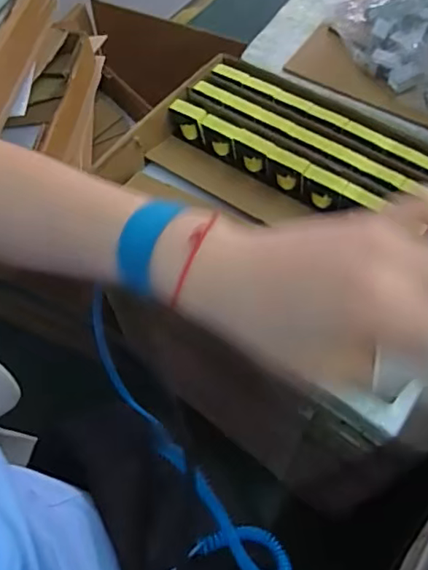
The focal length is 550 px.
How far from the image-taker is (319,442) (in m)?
0.63

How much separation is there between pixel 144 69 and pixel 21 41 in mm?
711

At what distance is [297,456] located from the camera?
74.4cm

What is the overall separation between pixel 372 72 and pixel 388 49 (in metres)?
0.04

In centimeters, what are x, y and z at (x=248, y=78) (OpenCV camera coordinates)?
(4.1, -24.4, 62.6)

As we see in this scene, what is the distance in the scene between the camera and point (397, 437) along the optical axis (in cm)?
49.3

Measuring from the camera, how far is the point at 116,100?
857 millimetres

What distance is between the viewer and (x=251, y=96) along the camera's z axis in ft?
2.00

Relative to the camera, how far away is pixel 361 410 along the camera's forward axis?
0.50 meters

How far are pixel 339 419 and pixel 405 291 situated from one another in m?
0.36

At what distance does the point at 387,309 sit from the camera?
213 mm

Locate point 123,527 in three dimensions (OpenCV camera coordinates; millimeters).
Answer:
(-58, 156, 370)

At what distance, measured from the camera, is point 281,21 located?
76.5 centimetres

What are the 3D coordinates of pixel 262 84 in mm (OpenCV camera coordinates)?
(56, -235, 622)

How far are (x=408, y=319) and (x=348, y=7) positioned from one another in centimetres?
67.0

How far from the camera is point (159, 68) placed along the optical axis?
1.19 metres

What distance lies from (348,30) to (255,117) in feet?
0.81
